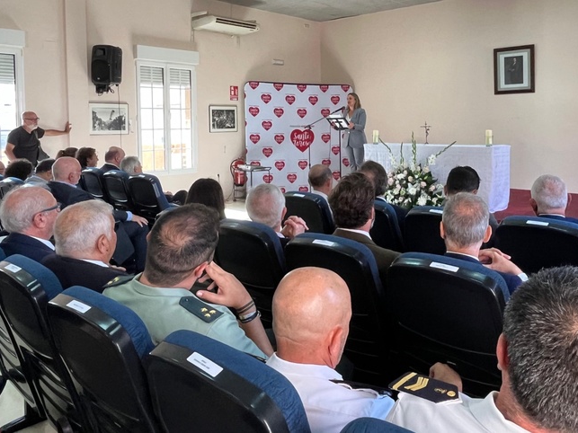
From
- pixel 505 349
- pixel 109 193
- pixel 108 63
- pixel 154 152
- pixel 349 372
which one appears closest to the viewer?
pixel 505 349

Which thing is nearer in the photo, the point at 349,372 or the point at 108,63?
the point at 349,372

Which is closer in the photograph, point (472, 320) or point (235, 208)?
point (472, 320)

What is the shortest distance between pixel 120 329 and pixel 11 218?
1716 mm

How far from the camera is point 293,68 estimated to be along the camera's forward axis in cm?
1112

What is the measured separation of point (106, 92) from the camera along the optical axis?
8.28 m

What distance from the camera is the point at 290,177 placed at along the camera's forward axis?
10687 mm

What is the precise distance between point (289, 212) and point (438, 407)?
3.22 metres

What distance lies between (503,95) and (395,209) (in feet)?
19.0

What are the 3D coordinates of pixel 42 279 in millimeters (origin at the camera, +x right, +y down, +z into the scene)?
(-775, 200, 1772)

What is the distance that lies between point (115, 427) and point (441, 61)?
921cm

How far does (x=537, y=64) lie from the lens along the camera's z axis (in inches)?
332

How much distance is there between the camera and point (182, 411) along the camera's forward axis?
1.14 metres

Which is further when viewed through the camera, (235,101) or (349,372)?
(235,101)

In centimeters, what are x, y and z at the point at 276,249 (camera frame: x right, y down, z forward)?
(-6, 15, 254)

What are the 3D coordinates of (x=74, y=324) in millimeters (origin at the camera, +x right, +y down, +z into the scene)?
(-540, 272, 1415)

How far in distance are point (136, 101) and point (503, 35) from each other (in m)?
5.85

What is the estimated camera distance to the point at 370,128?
35.6ft

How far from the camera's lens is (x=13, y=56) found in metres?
7.39

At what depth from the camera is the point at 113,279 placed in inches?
81.7

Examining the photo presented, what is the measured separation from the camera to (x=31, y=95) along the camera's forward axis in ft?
24.8

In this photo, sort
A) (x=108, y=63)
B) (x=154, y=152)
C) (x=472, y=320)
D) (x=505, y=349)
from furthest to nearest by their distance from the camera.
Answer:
(x=154, y=152), (x=108, y=63), (x=472, y=320), (x=505, y=349)

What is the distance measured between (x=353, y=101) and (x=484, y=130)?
2.22 m
